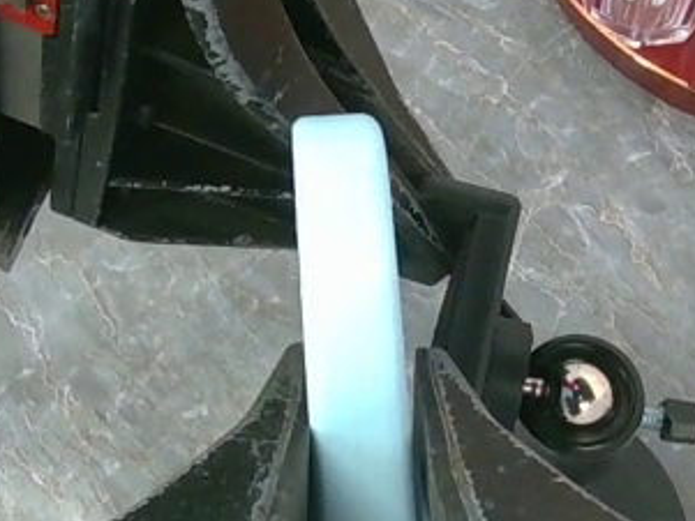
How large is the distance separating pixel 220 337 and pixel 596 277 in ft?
0.54

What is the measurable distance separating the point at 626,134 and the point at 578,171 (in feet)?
0.11

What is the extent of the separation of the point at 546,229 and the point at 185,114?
0.27 metres

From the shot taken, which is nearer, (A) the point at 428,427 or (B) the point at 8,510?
(A) the point at 428,427

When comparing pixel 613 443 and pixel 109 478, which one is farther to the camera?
pixel 109 478

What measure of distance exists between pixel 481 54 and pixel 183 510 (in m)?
0.40

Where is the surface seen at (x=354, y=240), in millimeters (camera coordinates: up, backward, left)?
(2, -113, -1)

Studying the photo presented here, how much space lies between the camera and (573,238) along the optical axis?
401mm

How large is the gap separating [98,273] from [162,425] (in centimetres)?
8.1

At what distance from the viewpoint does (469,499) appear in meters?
0.09

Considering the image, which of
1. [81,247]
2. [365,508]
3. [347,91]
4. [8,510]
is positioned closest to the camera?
[365,508]

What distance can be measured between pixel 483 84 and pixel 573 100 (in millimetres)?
45

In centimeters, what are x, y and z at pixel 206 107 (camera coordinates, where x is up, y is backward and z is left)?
(2.8, -16.5, 2.5)

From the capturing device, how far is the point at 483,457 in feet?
0.32

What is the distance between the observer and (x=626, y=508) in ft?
1.08

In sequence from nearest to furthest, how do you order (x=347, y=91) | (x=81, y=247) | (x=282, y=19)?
1. (x=282, y=19)
2. (x=347, y=91)
3. (x=81, y=247)

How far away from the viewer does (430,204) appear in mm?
192

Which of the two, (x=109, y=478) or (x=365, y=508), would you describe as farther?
(x=109, y=478)

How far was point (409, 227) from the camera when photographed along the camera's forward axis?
0.625 feet

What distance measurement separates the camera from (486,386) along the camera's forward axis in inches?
7.10

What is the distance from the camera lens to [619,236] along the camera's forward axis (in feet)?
1.31

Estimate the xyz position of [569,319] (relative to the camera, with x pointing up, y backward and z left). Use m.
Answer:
(-0.025, -0.383, -0.095)

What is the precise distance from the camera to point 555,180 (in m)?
0.42
